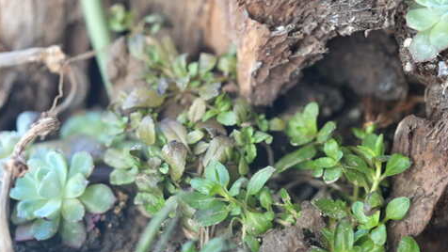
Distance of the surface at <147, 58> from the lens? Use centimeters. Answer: ~35.6 cm
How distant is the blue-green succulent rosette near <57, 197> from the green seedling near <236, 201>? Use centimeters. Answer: ~7.4 cm
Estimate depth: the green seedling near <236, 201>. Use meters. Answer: ~0.291 m
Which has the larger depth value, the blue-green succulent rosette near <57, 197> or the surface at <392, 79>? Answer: The surface at <392, 79>
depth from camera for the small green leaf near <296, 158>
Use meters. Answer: ~0.317 m
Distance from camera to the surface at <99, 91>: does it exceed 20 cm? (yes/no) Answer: Yes
